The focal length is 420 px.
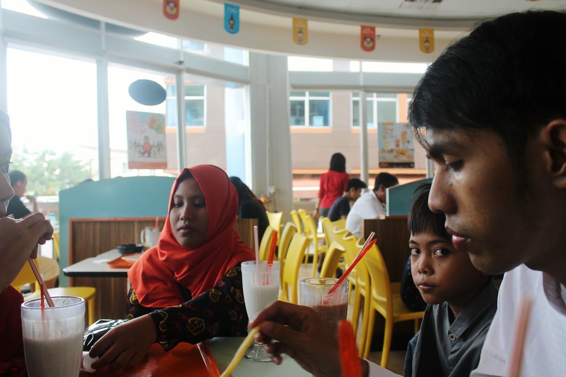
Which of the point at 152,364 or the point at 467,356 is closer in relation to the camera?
the point at 152,364

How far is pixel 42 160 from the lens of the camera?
4.62 metres

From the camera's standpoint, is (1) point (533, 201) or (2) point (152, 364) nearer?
(1) point (533, 201)

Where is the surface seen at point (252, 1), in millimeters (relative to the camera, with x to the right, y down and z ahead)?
(-404, -2458, 5574)

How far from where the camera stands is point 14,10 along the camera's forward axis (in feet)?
14.1

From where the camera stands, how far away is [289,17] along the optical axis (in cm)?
591

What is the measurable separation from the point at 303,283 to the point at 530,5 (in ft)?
21.4

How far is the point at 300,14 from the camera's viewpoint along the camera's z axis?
19.6 ft

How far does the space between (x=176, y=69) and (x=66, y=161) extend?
1.98 m

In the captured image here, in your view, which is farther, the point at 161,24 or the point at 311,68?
the point at 311,68

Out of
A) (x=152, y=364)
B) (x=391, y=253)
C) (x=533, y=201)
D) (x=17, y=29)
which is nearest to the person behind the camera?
(x=533, y=201)

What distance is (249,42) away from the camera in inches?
241

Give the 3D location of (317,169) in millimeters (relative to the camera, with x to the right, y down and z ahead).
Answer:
(685, -366, 8367)

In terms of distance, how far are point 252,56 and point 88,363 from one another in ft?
21.8

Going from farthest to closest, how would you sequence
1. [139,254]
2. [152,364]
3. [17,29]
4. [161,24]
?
[161,24]
[17,29]
[139,254]
[152,364]

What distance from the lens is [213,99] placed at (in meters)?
7.07

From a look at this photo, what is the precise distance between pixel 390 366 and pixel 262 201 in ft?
13.5

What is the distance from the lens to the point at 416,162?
7.62 m

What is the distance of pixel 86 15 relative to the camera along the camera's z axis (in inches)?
178

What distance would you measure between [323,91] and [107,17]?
389 centimetres

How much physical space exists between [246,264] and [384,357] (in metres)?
1.63

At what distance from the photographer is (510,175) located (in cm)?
56

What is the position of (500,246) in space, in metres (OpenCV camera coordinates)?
(0.30, 0.08, 0.59)
